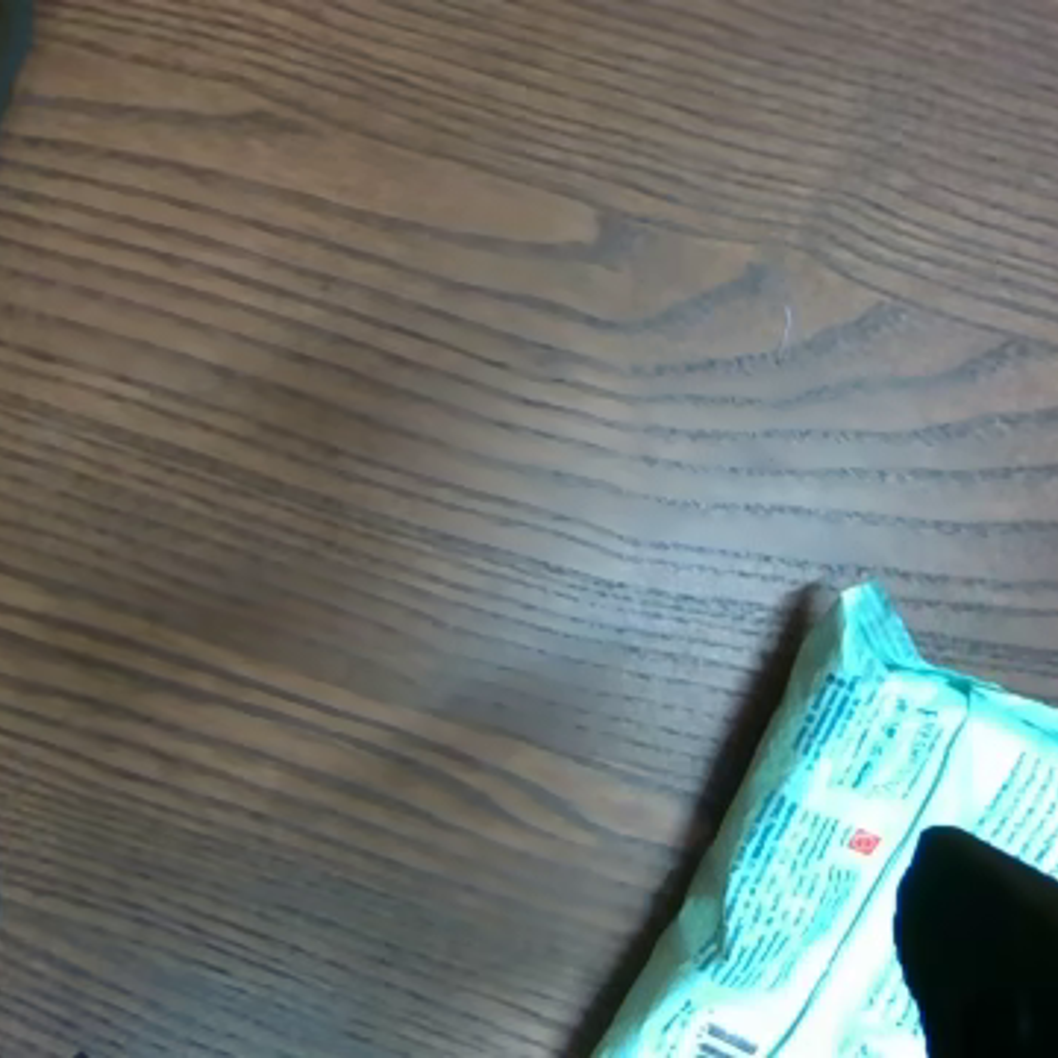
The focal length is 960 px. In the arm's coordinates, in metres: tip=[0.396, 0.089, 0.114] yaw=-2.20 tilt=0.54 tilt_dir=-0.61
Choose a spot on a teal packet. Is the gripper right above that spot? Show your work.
Teal packet: pixel (906, 750)
Spot straight below the gripper: (437, 728)
Gap right in the picture ≈ 0.090 m
Gap up in the picture ≈ 0.000 m
Picture right, in the arm's axes = (cos(yaw), sin(yaw)) = (cos(-2.20), sin(-2.20)) = (-0.589, -0.808)
Picture up, in the arm's axes = (-sin(yaw), cos(yaw)) = (0.808, -0.589)
Move = gap right * picture right + gap up * picture up = 0.090 * (-0.589, -0.808) + 0.000 * (0.808, -0.589) = (-0.053, -0.073) m
New position = tip + move = (0.396, 0.089) + (-0.053, -0.073) = (0.343, 0.016) m
Distance to move = sqrt((-0.053)^2 + (-0.073)^2) = 0.090 m
Lined up (within 0.02 m)? 0.090 >= 0.02, so no
